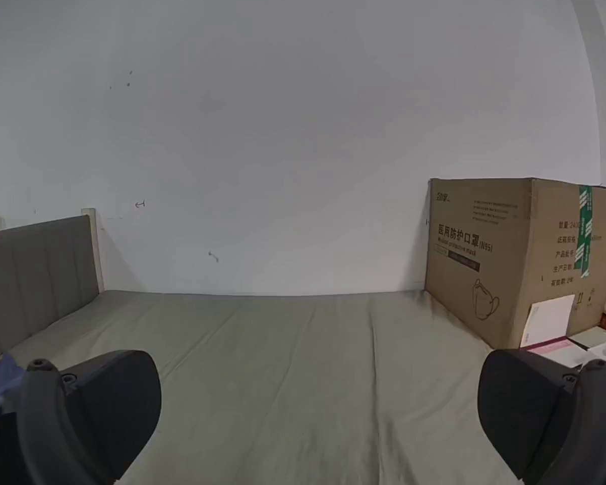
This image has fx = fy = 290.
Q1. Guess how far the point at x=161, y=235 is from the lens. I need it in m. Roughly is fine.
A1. 1.14m

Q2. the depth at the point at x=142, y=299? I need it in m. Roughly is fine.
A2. 1.09m

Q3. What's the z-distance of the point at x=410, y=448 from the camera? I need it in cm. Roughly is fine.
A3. 40cm

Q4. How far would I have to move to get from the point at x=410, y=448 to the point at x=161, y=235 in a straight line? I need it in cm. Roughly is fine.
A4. 115cm

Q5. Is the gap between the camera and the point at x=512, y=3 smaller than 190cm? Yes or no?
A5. yes

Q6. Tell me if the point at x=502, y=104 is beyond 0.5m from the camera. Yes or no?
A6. yes

